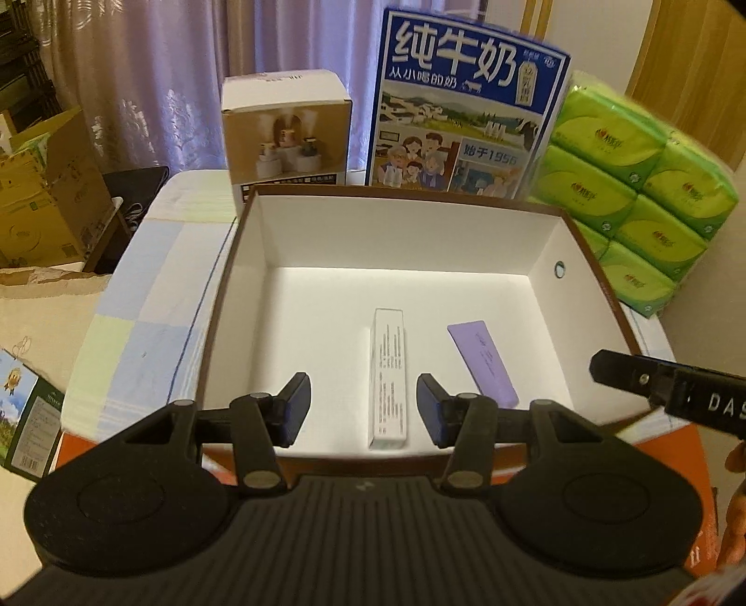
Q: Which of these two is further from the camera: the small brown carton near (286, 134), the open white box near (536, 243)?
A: The more distant is the open white box.
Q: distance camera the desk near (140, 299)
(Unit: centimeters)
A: Somewhere near 35.0 cm.
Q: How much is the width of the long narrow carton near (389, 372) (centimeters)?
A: 3.0 cm wide.
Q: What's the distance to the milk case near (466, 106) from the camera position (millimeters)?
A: About 365 mm.
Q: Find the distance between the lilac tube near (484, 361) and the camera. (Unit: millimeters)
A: Approximately 336 mm.
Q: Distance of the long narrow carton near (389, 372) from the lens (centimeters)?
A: Maybe 28.8 cm.
